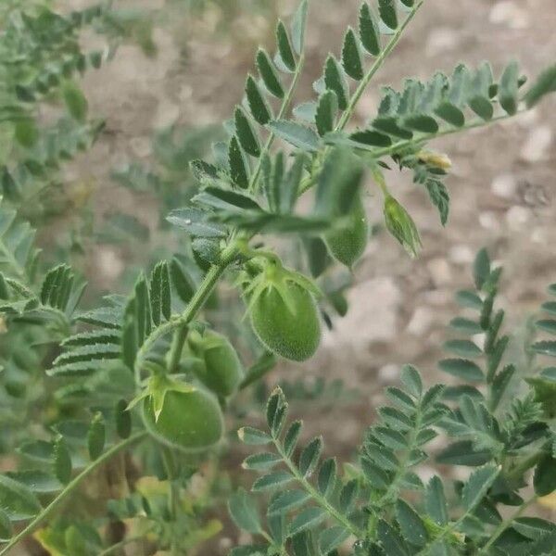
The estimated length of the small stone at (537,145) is 2.3 cm.
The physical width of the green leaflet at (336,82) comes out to 0.5 cm.
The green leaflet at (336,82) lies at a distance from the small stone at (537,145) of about 45.5 cm.
